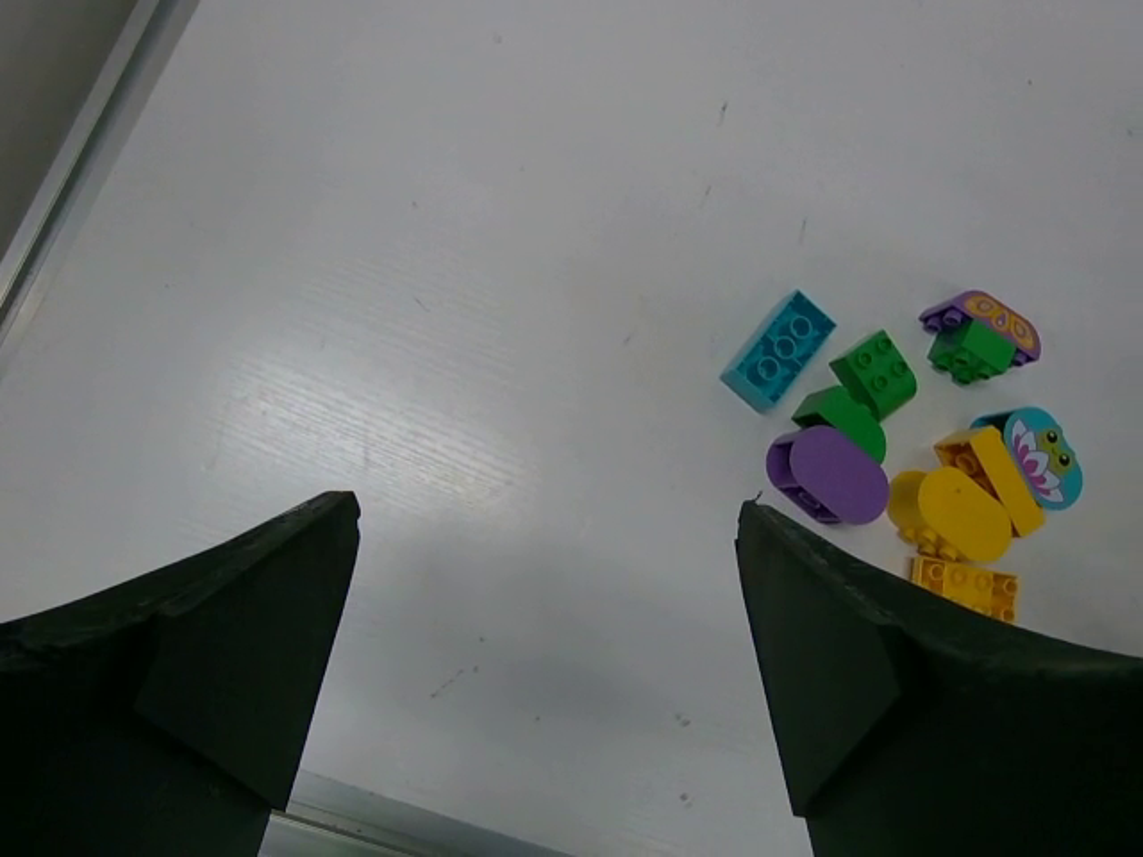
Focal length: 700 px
For a grab at the centre of this view, which way would the grab be too far relative to the purple lego at [815, 465], right or left?
[A] left
[B] right
Answer: [A] left
Suppose the arm on whichever side of the frame is closer handles the green brick at [831, 406]. Is that the left-side arm?
[A] no
[B] yes
Answer: [A] no
If a printed copy of the photo were rotated by 180 degrees twice, where would the green brick at [831, 406] be, right or left?
[A] left
[B] right
Answer: [B] right
